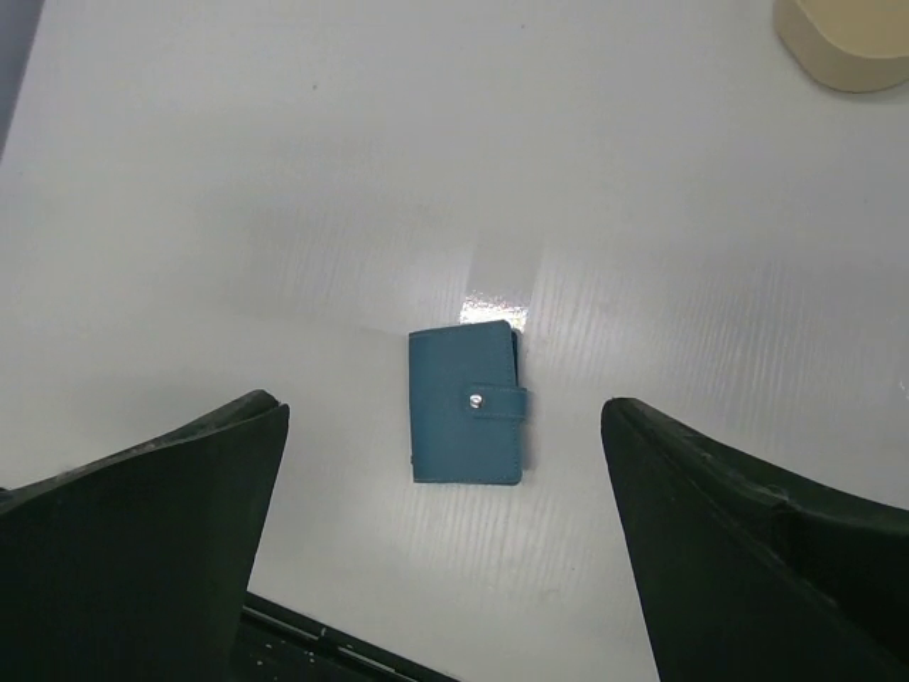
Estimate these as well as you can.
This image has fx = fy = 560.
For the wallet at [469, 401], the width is 8.0cm.
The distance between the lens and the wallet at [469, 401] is 36.6cm.
